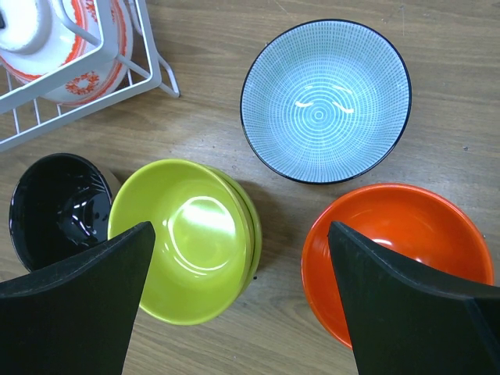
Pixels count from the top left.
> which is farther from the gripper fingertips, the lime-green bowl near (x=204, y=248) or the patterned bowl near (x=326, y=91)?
the patterned bowl
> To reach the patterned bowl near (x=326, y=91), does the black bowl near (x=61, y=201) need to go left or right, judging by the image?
right
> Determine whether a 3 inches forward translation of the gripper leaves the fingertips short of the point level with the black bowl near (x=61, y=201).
yes
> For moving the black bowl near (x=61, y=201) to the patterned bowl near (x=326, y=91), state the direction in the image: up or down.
up
